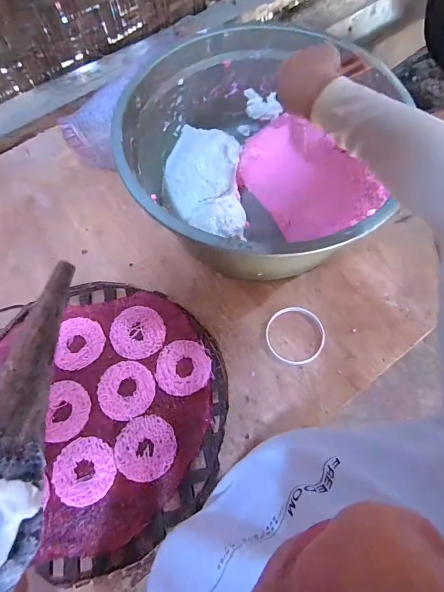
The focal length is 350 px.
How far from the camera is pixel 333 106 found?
0.354 metres

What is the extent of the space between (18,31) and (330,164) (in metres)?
0.683

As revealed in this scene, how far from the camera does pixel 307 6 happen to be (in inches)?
40.89

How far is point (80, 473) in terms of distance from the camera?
47.8 cm

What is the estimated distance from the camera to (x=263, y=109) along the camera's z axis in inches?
22.50

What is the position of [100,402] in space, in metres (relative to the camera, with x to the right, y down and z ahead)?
(-0.171, 0.151, 0.511)

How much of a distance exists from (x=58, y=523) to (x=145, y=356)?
23.4 cm

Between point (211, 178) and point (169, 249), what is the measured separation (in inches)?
5.37

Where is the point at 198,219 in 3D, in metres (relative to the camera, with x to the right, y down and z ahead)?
(-0.035, -0.120, 0.562)

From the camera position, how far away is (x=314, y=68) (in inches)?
14.75

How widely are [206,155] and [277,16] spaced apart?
2.480 feet

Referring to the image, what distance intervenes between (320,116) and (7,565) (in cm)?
42.4

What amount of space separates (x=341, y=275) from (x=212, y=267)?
8.53 inches

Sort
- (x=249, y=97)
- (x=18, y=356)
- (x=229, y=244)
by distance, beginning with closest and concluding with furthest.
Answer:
(x=18, y=356) → (x=229, y=244) → (x=249, y=97)

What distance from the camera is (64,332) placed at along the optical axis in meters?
0.547

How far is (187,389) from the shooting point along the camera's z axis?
508 millimetres

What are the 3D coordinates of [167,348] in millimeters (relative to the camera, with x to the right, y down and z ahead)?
(-81, 79, 532)

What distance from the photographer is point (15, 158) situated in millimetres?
711

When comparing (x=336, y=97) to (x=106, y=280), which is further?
(x=106, y=280)

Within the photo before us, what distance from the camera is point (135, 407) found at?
1.652ft

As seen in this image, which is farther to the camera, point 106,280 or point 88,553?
point 106,280

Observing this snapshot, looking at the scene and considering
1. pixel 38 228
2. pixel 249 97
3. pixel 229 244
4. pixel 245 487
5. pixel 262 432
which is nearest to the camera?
pixel 245 487

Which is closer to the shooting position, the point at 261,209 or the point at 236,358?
the point at 236,358
